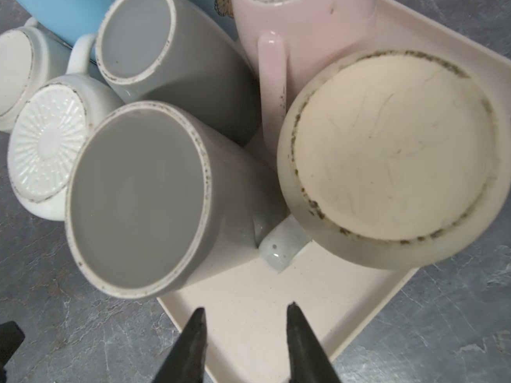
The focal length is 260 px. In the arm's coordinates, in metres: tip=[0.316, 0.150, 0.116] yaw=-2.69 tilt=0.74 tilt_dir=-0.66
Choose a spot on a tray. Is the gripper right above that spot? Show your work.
Tray: pixel (329, 296)
Spot straight below the gripper: (298, 278)
Gap right in the image ≈ 0.020 m
Gap up in the image ≈ -0.010 m
Image right, in the arm's axes = (cos(yaw), sin(yaw)) = (cos(-2.69), sin(-2.69)) = (-0.900, -0.436)
Image up, in the arm's axes = (-sin(yaw), cos(yaw)) = (0.436, -0.900)
Move = gap right · image right + gap up · image up = 0.020 · (-0.900, -0.436) + (-0.010) · (0.436, -0.900) = (-0.022, 0.000) m
New position = tip + move = (0.316, 0.150) + (-0.022, 0.000) = (0.294, 0.150) m
Length of the move = √((-0.022)² + 0.000²) = 0.022 m
Lined up (within 0.02 m)? 0.022 ≥ 0.02, so no
